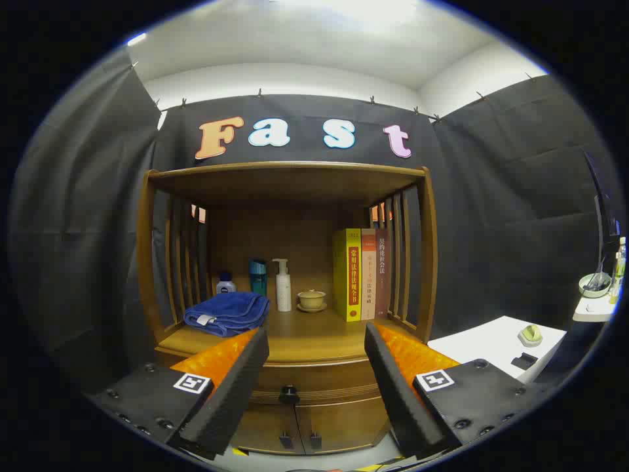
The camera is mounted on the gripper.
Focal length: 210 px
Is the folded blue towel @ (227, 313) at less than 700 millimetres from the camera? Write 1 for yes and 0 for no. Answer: 1
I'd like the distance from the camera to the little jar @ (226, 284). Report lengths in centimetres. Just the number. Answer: 62.1
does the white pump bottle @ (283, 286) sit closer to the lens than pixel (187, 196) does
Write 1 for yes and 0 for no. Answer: 0
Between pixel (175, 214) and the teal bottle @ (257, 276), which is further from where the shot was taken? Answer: teal bottle @ (257, 276)
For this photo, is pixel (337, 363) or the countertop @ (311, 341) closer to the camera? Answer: pixel (337, 363)
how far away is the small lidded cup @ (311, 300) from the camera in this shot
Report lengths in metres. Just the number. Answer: 0.600
